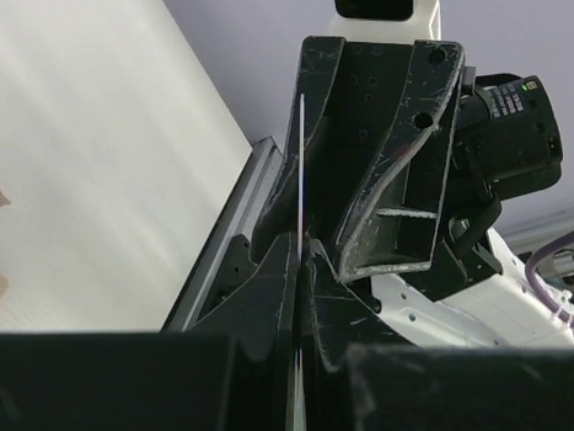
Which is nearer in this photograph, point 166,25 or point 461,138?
point 461,138

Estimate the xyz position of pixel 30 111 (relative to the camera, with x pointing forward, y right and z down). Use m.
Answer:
(0.343, -0.186, -0.075)

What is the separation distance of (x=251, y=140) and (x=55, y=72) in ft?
1.20

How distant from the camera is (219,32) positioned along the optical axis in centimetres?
61.9

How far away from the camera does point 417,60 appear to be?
0.21m

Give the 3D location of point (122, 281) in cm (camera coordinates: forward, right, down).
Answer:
(37.6, -12.7, 5.1)

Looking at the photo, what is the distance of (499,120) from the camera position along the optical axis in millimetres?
272

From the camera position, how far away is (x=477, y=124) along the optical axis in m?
0.28

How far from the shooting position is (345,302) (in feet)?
0.31

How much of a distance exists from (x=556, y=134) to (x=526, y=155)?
0.062 ft

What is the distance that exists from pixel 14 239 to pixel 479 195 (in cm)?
29.6

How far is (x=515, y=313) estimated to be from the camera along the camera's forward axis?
15.15 inches

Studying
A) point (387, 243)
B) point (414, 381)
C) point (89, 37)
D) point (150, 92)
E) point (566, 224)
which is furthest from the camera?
point (566, 224)

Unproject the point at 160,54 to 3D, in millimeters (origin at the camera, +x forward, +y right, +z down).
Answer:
(517, -139, -176)

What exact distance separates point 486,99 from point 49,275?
0.30 m

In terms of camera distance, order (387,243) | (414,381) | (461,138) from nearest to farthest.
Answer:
(414,381) < (387,243) < (461,138)

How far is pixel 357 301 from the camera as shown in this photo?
9.5cm

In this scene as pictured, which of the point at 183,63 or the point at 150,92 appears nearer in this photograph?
the point at 150,92

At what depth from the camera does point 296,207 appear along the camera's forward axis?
178 mm

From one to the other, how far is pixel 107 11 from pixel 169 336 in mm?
496

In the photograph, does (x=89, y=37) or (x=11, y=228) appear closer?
(x=11, y=228)

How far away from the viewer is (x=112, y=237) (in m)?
0.38

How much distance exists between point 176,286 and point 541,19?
0.51 meters
